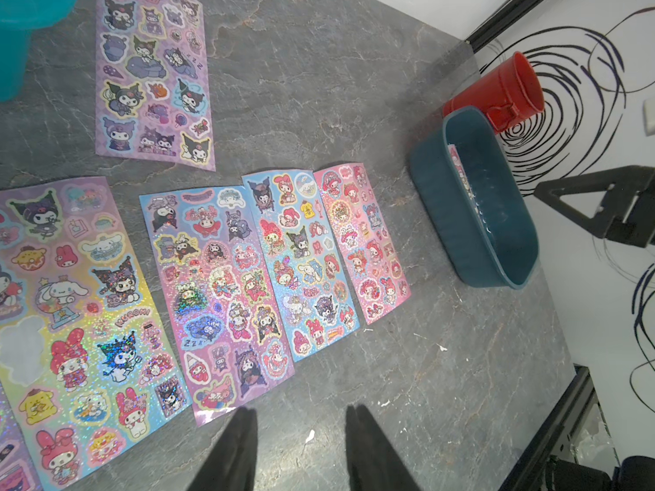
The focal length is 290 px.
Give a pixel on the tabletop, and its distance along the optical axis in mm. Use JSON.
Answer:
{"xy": [337, 102], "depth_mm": 380}

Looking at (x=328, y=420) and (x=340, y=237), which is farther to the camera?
(x=340, y=237)

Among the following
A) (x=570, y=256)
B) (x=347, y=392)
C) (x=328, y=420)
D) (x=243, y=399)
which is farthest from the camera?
(x=570, y=256)

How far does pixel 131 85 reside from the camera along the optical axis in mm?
226

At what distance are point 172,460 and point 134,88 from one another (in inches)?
10.53

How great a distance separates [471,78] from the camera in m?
0.667

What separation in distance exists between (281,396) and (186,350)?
3.57 inches

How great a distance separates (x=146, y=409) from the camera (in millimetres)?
181

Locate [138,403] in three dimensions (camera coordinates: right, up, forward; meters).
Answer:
(-0.126, -0.098, 0.179)

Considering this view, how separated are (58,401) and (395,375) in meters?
0.299

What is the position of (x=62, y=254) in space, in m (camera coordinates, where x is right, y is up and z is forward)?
(-0.172, -0.006, 0.172)

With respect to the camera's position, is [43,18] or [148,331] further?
[148,331]

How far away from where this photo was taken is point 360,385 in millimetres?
301

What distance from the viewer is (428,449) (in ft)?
1.111

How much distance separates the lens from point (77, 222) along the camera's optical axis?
0.595 ft

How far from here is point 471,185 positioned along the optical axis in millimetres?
526

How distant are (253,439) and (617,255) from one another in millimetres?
797

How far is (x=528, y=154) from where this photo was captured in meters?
0.708
